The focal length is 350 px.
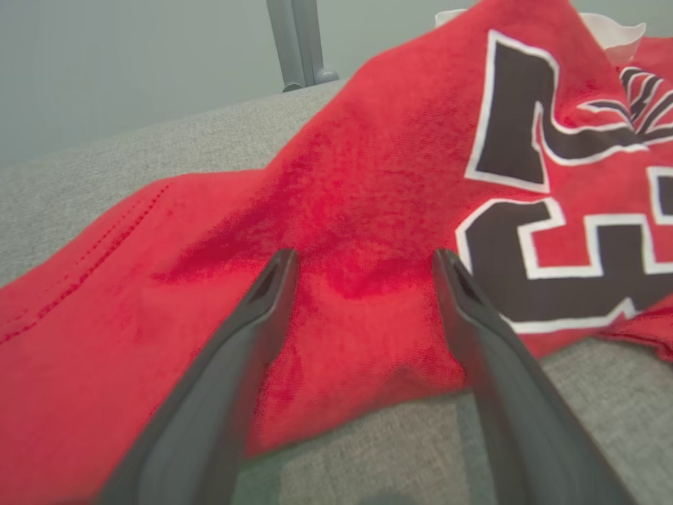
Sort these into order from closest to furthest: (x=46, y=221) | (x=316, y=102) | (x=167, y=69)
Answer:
(x=46, y=221) → (x=316, y=102) → (x=167, y=69)

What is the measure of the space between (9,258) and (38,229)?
15 millimetres

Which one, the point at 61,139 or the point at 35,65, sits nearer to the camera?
the point at 35,65

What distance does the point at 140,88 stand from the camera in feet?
1.509

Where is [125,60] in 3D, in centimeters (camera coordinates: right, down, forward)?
(-26.4, -24.0, 42.8)

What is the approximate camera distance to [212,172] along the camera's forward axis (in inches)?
5.73

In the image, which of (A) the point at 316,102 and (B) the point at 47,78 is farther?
(B) the point at 47,78

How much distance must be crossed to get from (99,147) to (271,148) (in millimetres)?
92

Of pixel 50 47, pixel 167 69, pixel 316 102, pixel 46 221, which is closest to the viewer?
pixel 46 221

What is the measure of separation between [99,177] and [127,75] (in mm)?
381

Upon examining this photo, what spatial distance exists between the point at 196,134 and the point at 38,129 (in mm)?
427

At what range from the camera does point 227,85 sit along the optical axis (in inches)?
19.70

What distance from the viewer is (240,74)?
49.8 centimetres

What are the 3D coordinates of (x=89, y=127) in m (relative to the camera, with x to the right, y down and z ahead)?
(-0.332, -0.169, 0.467)

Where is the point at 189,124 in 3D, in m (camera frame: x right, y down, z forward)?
(-0.076, -0.067, 0.181)

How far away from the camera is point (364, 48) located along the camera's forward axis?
535 mm

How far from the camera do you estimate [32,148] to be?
1.498ft

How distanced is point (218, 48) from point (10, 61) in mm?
232

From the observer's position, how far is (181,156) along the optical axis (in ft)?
0.526

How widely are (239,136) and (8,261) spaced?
102mm

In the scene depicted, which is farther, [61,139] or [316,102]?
[61,139]

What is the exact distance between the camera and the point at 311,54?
0.514m

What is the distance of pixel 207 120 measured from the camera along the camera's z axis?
0.181 meters
